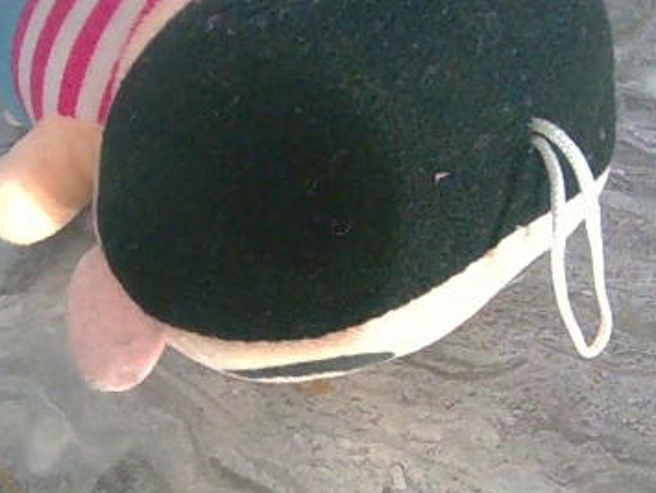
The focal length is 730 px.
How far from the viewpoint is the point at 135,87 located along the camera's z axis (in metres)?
0.133

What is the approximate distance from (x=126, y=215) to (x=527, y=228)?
7.1 centimetres

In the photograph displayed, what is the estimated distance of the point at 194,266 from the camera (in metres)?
0.124

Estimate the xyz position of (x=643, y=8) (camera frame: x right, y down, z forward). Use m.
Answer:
(0.124, -0.094, 0.312)

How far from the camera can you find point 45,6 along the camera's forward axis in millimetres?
182

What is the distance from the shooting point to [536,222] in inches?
5.18

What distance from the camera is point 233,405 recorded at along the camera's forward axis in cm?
17.7

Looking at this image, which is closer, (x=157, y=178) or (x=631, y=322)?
(x=157, y=178)

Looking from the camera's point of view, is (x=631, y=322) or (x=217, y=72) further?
(x=631, y=322)

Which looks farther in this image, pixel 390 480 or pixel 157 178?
pixel 390 480

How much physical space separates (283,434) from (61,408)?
0.056 meters

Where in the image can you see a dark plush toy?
(344,126)

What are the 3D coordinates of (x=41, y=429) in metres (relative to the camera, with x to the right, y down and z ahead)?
(-0.070, 0.045, 0.168)

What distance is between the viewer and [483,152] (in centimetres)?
11.8

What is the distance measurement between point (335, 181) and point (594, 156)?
5.4 cm

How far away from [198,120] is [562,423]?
11.7 centimetres

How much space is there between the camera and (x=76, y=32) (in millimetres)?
175

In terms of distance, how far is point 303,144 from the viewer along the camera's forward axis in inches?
4.59
